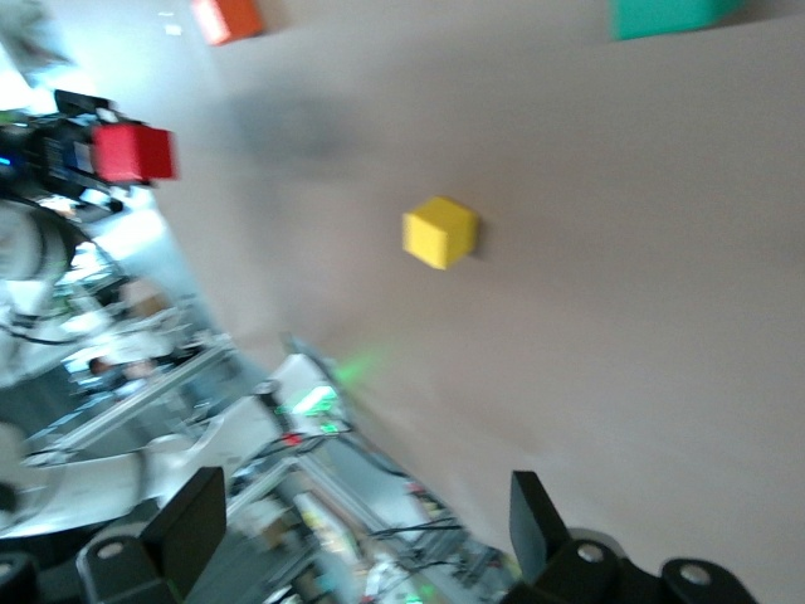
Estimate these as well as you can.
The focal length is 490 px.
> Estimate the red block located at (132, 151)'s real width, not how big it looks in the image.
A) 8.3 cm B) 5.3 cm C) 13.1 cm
B
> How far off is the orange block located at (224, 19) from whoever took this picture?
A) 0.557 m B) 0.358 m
A
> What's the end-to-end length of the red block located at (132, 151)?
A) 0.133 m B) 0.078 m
B
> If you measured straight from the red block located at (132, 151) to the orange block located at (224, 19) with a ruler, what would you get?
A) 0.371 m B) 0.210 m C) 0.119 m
B
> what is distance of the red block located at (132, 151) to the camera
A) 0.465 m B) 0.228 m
A
